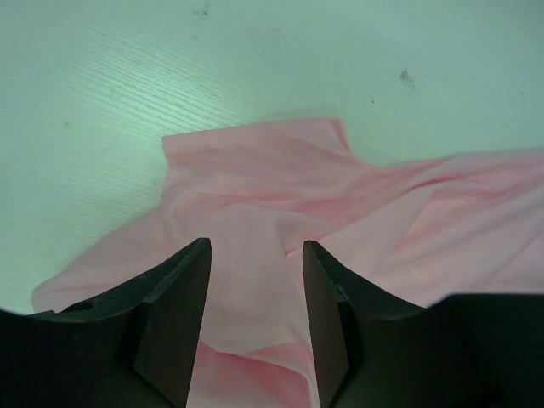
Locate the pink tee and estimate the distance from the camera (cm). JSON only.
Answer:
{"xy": [280, 188], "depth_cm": 27.7}

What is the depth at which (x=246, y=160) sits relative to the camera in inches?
10.86

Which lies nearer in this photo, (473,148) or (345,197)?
(345,197)

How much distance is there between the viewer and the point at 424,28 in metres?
0.318

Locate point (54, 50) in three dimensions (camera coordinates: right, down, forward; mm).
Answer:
(-158, -117, 242)

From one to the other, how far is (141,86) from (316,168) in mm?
156

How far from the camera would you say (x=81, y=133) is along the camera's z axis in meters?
0.248

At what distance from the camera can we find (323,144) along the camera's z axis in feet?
0.951

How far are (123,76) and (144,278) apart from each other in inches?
8.38

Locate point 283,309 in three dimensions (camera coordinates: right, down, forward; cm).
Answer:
(1.0, 6.8, 22.5)

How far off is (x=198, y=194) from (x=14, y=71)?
157 millimetres

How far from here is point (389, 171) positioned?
1.003 feet

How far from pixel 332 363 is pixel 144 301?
4.8cm

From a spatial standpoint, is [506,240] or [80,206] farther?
[506,240]

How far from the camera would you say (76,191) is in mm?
247

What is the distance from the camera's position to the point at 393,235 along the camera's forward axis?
0.932ft

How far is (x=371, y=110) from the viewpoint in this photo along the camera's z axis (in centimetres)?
30.5

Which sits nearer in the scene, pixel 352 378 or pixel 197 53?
pixel 352 378
